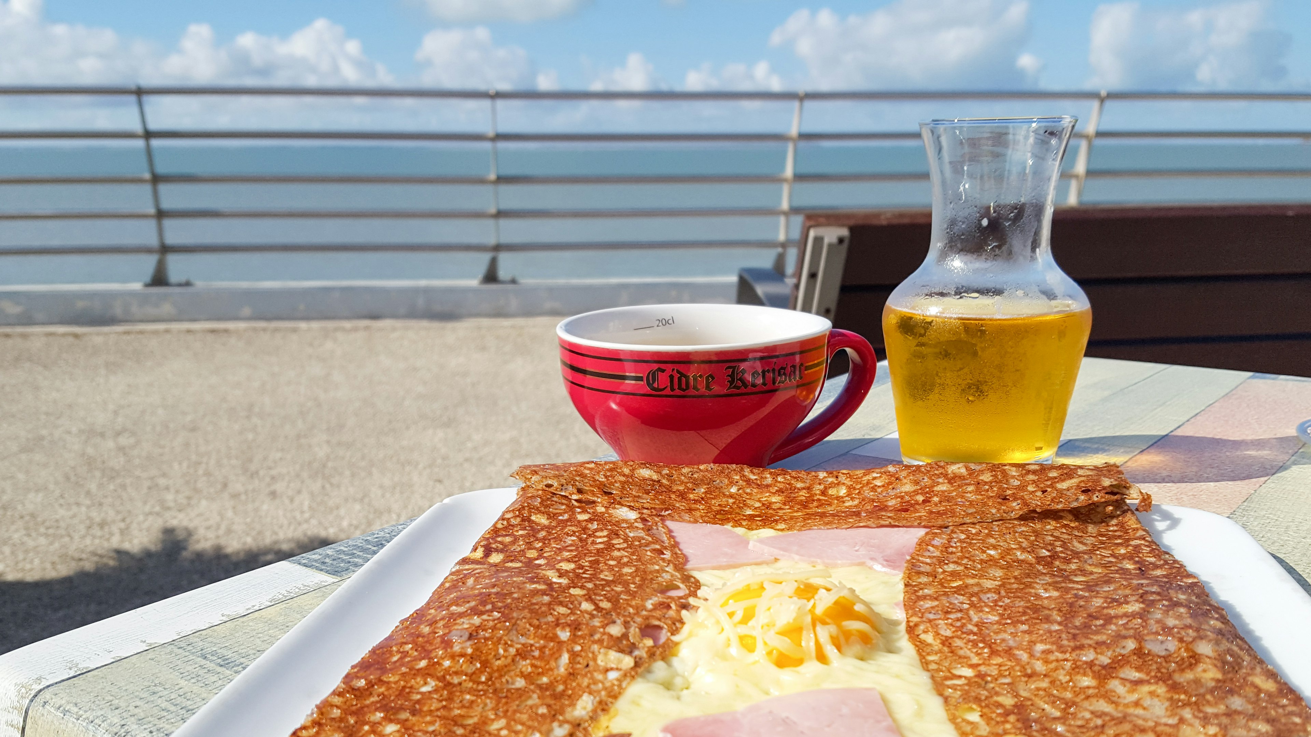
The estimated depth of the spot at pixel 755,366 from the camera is 51.7 cm.
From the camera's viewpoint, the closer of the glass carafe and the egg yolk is the egg yolk.
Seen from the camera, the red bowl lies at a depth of 51.4 cm.
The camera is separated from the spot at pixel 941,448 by 54.4 cm.
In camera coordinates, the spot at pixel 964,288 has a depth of 53.5 cm.
